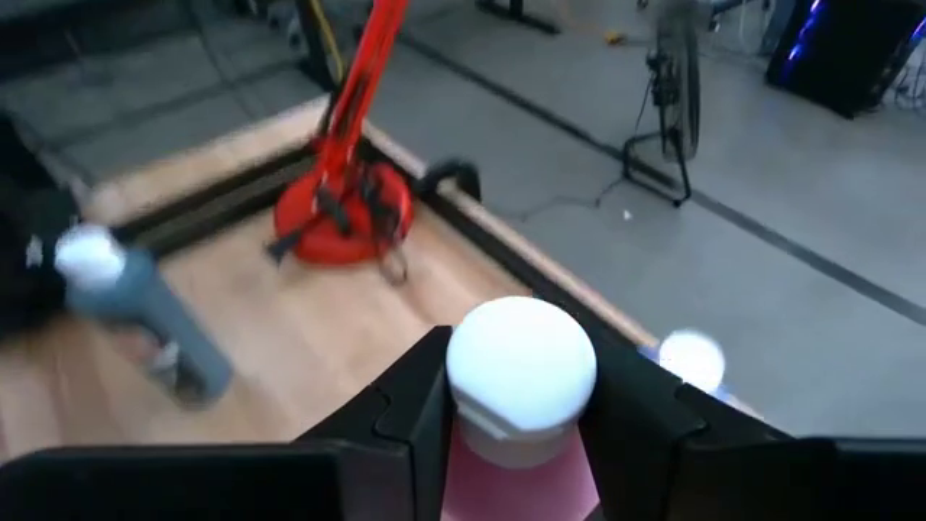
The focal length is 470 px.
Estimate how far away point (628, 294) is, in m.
1.48
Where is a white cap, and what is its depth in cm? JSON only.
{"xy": [88, 251], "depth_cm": 27.5}
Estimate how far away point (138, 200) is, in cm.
55.3
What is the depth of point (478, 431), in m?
0.08
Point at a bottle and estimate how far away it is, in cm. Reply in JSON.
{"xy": [117, 291], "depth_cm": 28.8}
